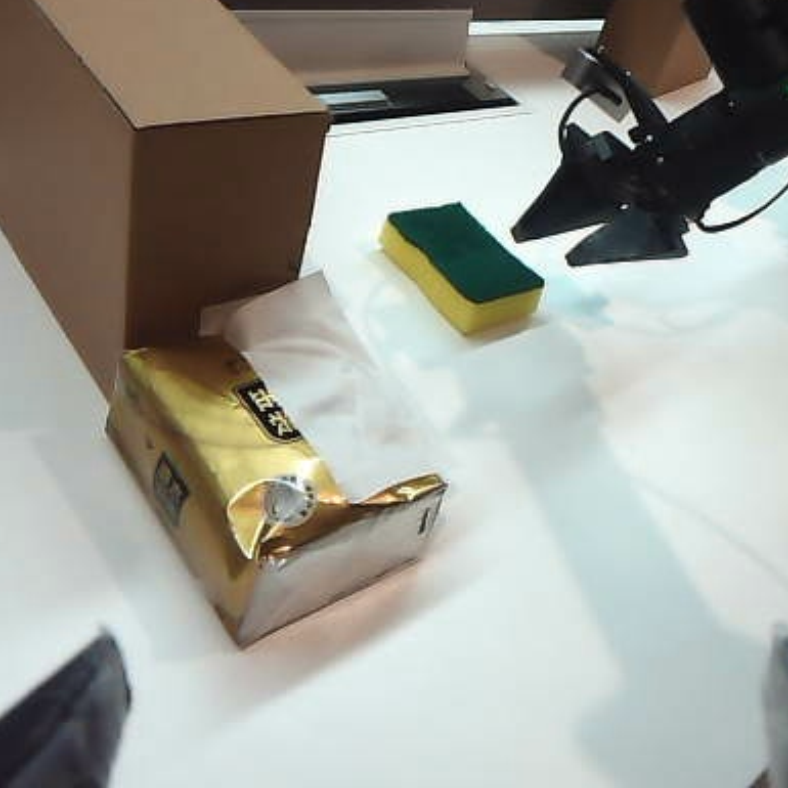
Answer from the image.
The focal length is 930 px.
Would it be a mistake to say the box seen at x=140, y=144 is bigger than the sponge? Answer in JSON.
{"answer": "no"}
If the tissue pack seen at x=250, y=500 should be pushed toward the sponge, do the fingers go on its left or right side in the camera image? Answer in JSON.
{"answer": "left"}
Turn the picture a quarter turn clockwise: would the sponge be below or above the tissue pack? Answer in JSON.
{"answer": "below"}
In a largest-first ranking, would it be wrong to place the box seen at x=140, y=144 ahead of the sponge? Answer in JSON.
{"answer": "no"}
If the sponge is ranked as less distant from the camera than the tissue pack, is that ranking wrong or correct? Answer in JSON.
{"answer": "wrong"}
With depth measured from the camera, does `depth(the tissue pack) < depth(the sponge)` hold? Answer in JSON.
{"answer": "yes"}
